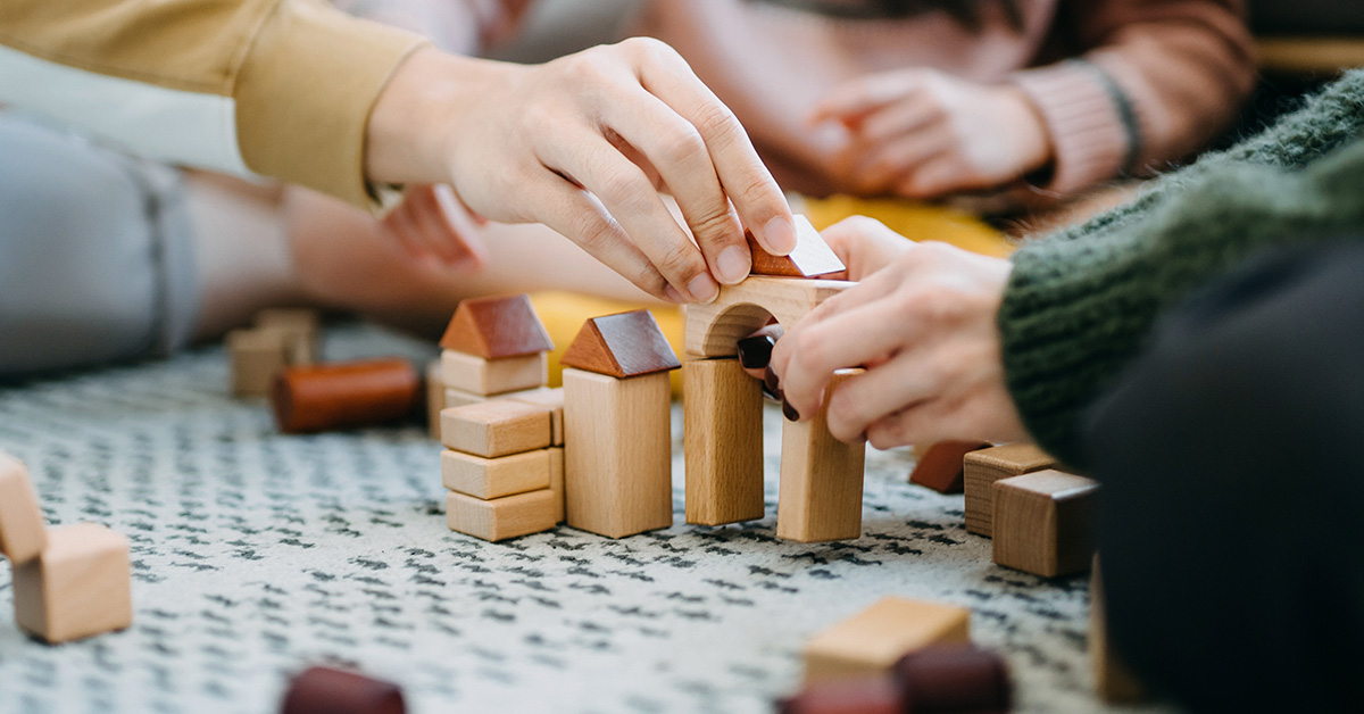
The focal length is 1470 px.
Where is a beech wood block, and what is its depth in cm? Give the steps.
Position in the image: (882, 638)
Opposite edges: (805, 661), (970, 611)
Size in the image = sqrt((970 - 805)^2 + (661 - 611)^2) = 172 px
True size: about 5.1 cm
Distance = focal length * true size / size in the image = 1470 * 5.1 / 172 = 43.6 cm
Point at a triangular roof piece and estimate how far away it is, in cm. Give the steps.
Position in the image: (621, 346)
Opposite edges: (564, 353), (671, 347)
Size in the image = sqrt((671 - 564)^2 + (353 - 347)^2) = 107 px
True size: about 4.1 cm
Distance = focal length * true size / size in the image = 1470 * 4.1 / 107 = 56.3 cm
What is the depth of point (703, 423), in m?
0.558
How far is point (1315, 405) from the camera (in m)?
0.368
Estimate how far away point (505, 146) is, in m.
0.576
